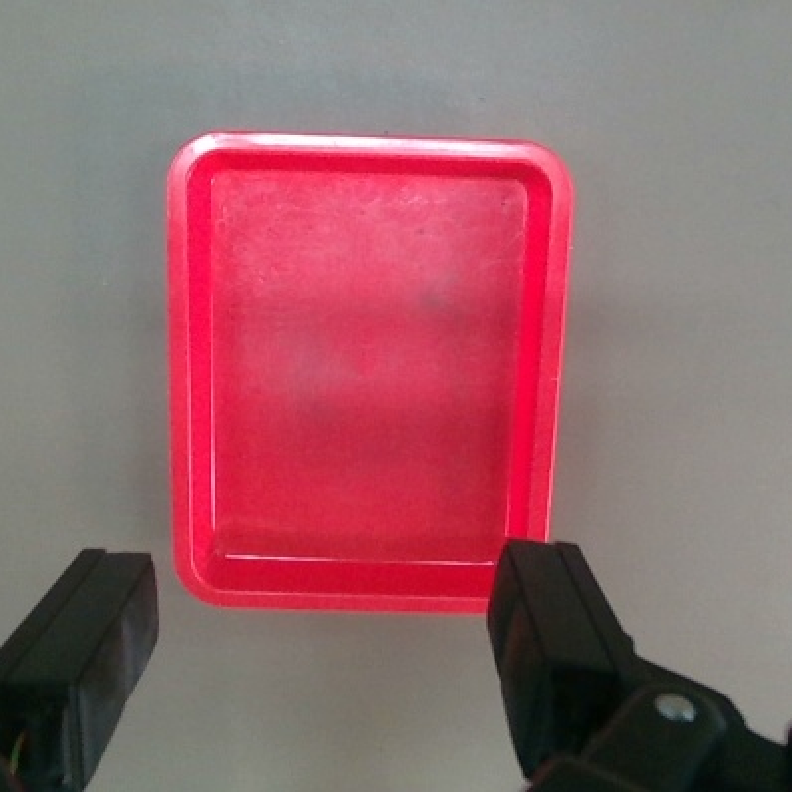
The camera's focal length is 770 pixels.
width of the red tray? Answer in cm. Round it. Say it as you would aloud.

Twenty-six centimetres

Guess how far the red tray is from the lens. Answer in cm. Round it. Say it as you would aloud.

Fifty-four centimetres

